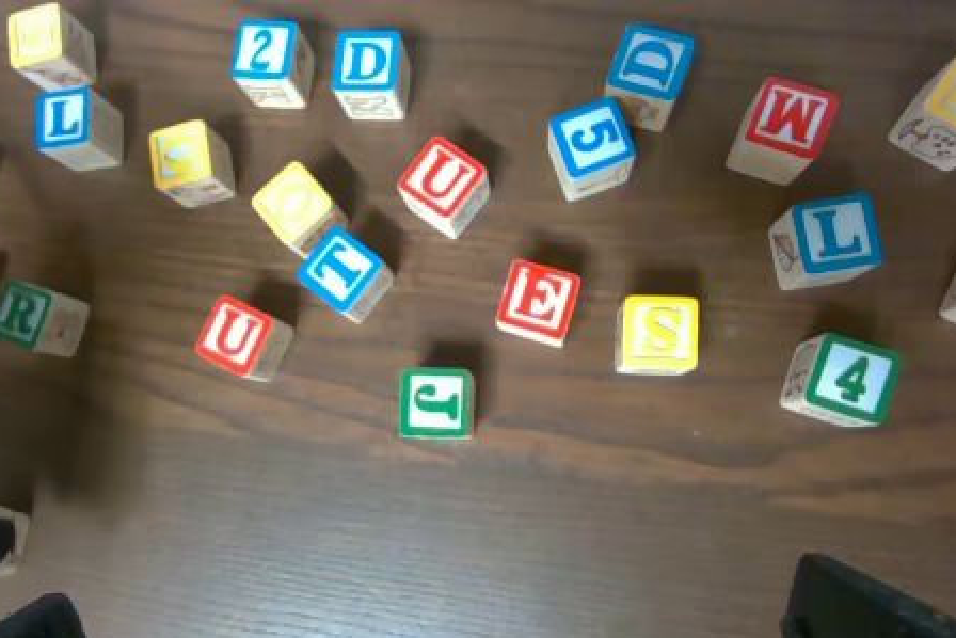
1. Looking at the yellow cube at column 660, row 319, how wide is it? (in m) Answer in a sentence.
I'd say 0.032 meters.
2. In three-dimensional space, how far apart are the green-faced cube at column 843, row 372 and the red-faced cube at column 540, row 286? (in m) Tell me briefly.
Roughly 0.125 meters.
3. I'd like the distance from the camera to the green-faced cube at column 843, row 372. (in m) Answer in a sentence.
The camera is 0.274 meters from the green-faced cube at column 843, row 372.
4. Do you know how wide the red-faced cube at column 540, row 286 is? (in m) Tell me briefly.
About 0.030 meters across.
